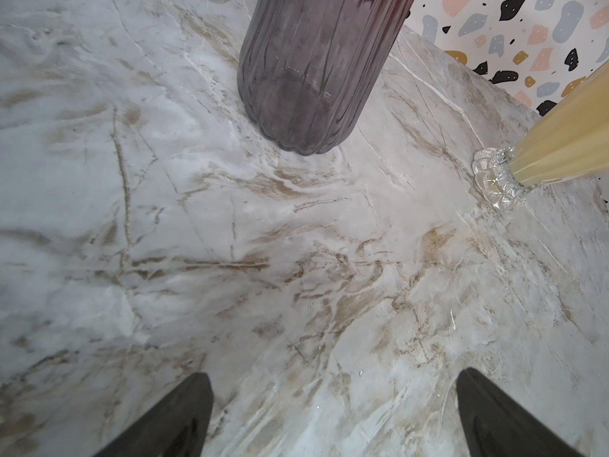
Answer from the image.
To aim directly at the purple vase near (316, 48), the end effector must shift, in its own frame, up.
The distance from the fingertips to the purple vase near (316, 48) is 17.0 cm.
